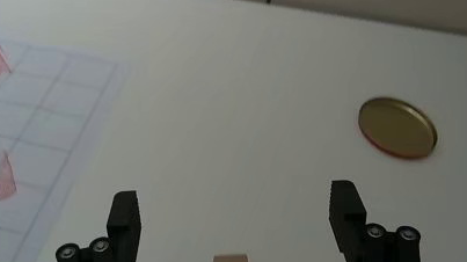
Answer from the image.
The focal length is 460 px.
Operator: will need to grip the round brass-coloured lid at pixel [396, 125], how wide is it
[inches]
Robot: 2.6 inches
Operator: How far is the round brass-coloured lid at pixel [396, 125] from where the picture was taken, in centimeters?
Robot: 37.2 centimeters
